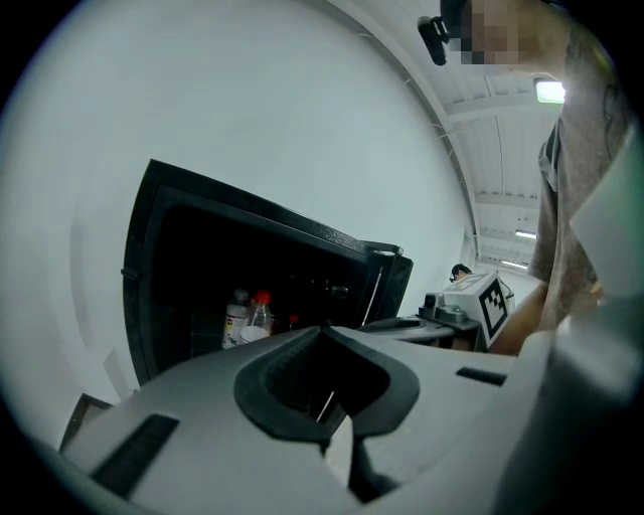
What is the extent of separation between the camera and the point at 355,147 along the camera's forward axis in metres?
0.66

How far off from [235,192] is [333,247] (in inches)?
5.73

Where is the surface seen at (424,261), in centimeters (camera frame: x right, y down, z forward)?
(97.3, 4.3, 129.6)

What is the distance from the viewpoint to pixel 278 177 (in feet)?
1.65

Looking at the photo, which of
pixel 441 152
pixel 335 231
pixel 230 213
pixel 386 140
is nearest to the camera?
pixel 230 213

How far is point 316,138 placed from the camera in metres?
0.55

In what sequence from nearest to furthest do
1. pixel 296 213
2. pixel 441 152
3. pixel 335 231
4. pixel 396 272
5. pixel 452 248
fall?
pixel 296 213 < pixel 335 231 < pixel 396 272 < pixel 441 152 < pixel 452 248

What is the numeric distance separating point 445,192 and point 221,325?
7.421 feet

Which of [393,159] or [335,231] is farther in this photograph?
[393,159]

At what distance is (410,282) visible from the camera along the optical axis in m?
1.20

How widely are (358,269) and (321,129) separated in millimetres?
636

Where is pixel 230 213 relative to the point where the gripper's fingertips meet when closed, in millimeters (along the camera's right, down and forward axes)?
(-102, -97, 29)

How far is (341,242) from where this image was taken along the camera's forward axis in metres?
0.23

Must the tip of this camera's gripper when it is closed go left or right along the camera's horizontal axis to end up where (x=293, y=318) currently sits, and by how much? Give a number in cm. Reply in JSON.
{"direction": "left", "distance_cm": 8.6}

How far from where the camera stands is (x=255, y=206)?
15.1 centimetres

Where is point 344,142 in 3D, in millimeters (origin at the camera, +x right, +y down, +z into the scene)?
(106, -547, 622)

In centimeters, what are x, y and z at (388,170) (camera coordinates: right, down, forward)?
(40.9, -53.1, 81.8)

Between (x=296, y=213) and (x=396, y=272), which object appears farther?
(x=396, y=272)

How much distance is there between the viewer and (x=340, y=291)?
1.013 feet

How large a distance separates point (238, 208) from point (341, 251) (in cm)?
15.4

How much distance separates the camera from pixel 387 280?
0.27 meters

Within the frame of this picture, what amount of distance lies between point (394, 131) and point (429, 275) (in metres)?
1.41

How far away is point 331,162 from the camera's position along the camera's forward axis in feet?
1.99

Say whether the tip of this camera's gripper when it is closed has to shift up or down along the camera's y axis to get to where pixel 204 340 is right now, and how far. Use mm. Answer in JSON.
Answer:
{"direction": "down", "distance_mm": 206}

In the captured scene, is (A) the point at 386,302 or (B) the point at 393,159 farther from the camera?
(B) the point at 393,159

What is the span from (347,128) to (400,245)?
81.4cm

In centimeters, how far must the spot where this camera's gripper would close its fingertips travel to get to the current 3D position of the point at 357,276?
20.4
